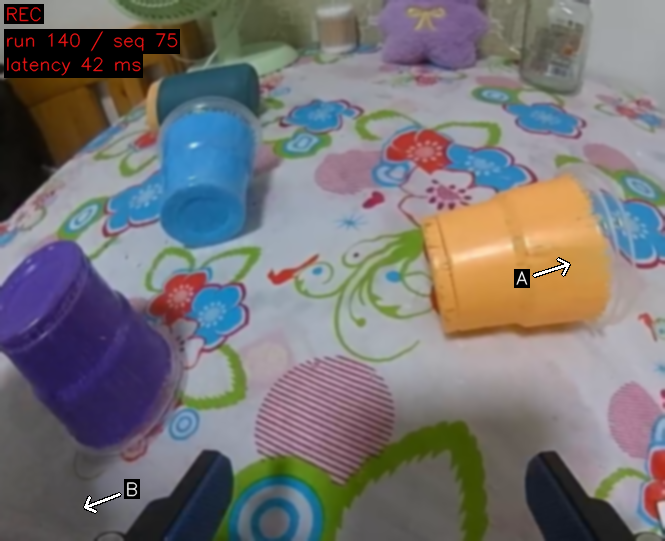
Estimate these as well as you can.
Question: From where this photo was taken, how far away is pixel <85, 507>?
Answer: 14.6 cm

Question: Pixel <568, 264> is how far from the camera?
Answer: 14.3 cm

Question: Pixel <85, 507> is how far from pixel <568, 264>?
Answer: 23.3 cm

